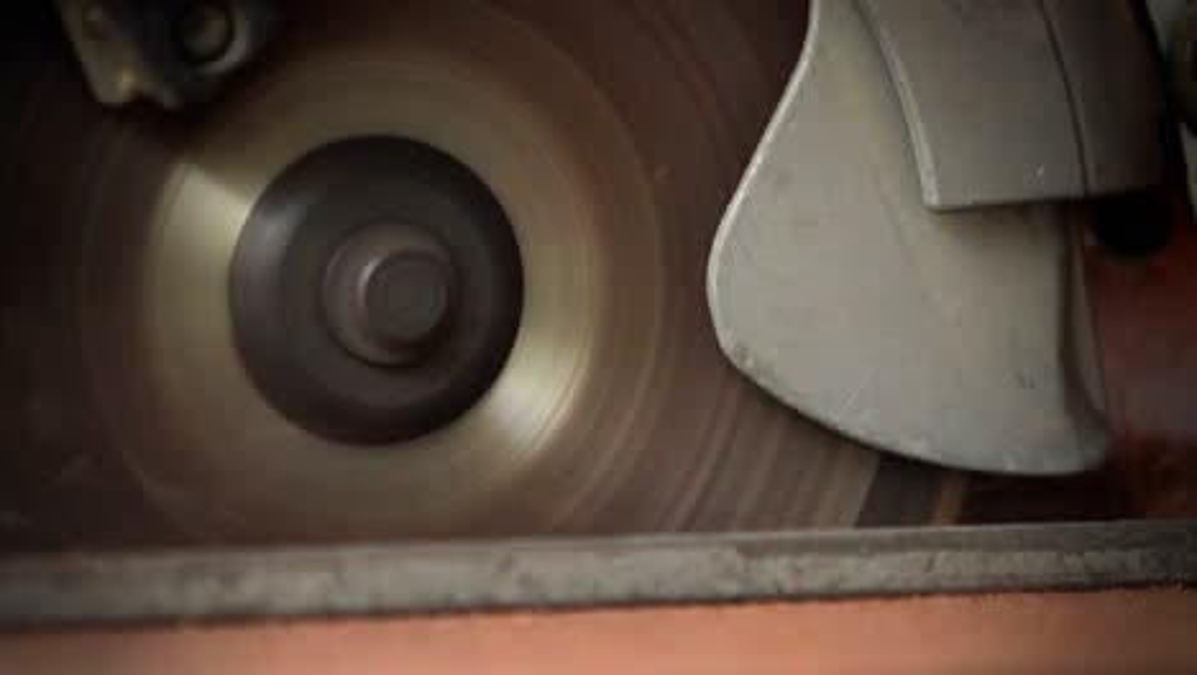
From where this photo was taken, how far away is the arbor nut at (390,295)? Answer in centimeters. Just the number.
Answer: 64.7
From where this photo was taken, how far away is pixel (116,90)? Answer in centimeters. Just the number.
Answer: 63.2
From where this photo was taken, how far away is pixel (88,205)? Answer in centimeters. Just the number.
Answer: 64.4
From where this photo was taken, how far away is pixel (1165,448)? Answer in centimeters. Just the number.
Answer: 67.1
